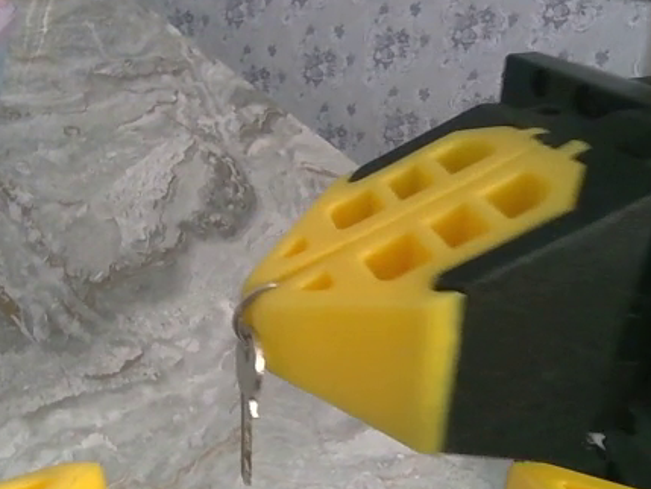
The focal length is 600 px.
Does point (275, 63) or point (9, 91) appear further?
point (275, 63)

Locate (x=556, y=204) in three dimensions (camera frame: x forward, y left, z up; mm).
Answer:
(97, -37, 6)

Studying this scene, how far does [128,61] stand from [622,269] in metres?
0.560

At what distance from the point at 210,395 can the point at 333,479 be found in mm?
95

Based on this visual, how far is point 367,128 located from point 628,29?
0.901ft

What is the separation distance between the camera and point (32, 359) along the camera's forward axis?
0.328 meters

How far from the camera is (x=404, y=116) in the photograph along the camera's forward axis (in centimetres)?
68.0

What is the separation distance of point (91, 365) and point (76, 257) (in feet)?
0.271

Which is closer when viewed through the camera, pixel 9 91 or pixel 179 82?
pixel 9 91

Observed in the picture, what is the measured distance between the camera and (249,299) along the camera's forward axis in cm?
10.8

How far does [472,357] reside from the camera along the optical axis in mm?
95

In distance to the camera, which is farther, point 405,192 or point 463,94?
point 463,94

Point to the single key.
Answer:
(246, 400)

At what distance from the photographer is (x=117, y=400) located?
33.7 centimetres

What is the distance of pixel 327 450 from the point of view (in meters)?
0.387

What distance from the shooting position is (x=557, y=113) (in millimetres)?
131

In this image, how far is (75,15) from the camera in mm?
578

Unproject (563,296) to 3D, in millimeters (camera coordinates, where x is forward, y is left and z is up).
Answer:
(95, -37, -8)
